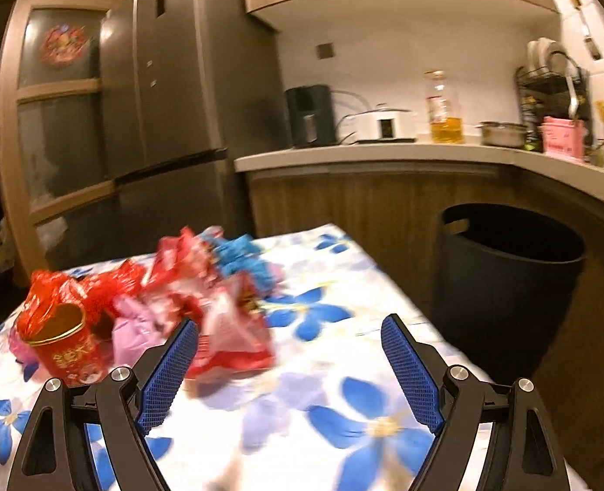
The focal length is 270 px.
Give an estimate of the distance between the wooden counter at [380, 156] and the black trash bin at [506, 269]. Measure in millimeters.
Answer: approximately 654 millimeters
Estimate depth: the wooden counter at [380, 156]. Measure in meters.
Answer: approximately 0.770 meters
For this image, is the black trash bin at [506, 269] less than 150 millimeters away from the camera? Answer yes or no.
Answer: no
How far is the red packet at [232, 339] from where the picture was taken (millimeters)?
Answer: approximately 182 millimeters
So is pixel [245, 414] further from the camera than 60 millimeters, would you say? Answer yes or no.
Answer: yes
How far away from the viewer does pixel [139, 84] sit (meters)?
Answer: approximately 0.797 meters
